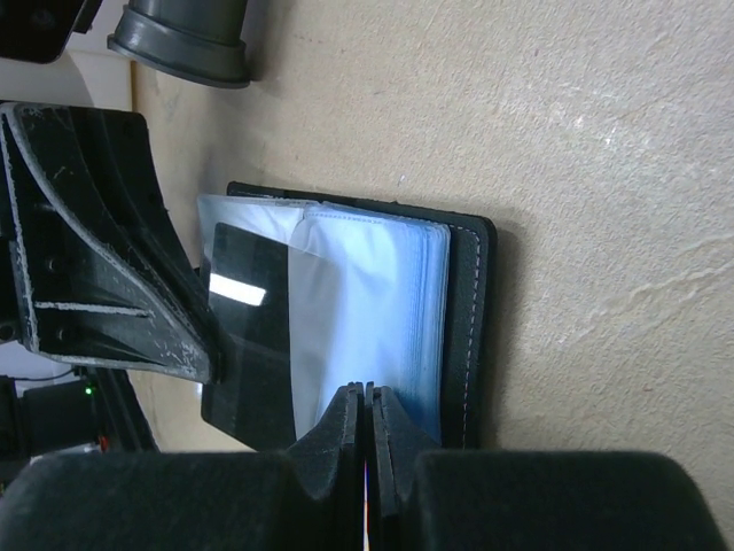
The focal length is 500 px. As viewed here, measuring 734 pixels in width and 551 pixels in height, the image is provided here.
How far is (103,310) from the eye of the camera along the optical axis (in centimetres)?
19.7

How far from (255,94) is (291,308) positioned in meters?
0.101

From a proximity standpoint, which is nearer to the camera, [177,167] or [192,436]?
[177,167]

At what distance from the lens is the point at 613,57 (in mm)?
100

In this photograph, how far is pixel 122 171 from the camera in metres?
0.209

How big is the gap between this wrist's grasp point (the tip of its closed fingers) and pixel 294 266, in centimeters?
4.7

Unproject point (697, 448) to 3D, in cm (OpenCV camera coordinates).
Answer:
(6.4, 3.3, 9.3)

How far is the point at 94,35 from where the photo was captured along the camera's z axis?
12.67 inches

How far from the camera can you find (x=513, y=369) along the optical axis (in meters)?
0.125

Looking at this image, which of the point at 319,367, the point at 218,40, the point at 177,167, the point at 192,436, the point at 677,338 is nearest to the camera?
the point at 677,338

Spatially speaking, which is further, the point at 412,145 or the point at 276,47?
the point at 276,47

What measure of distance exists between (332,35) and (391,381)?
0.118m

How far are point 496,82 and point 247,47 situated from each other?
0.139 meters

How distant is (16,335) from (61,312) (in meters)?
0.020

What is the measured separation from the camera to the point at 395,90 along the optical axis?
0.493 feet

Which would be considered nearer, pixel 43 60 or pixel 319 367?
pixel 319 367

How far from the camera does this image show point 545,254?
0.116 m

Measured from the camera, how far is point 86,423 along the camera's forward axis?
18.04 inches

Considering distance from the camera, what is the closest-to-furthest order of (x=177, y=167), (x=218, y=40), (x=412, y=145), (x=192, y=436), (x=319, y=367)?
1. (x=412, y=145)
2. (x=319, y=367)
3. (x=218, y=40)
4. (x=177, y=167)
5. (x=192, y=436)

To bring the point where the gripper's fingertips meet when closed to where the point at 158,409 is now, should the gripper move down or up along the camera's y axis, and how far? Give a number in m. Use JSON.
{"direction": "down", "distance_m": 0.072}

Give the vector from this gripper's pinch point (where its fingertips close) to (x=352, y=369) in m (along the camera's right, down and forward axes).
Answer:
(-0.005, 0.001, 0.009)

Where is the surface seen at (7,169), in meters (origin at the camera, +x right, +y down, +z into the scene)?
(-0.135, -0.040, 0.187)

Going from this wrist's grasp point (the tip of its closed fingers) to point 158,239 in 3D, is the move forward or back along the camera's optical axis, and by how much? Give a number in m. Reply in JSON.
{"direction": "forward", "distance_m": 0.058}

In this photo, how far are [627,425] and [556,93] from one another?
7.4cm

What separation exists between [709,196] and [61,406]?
51.3cm

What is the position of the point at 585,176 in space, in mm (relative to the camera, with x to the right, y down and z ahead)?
(47, -21, 107)

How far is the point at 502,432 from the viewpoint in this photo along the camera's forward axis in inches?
5.06
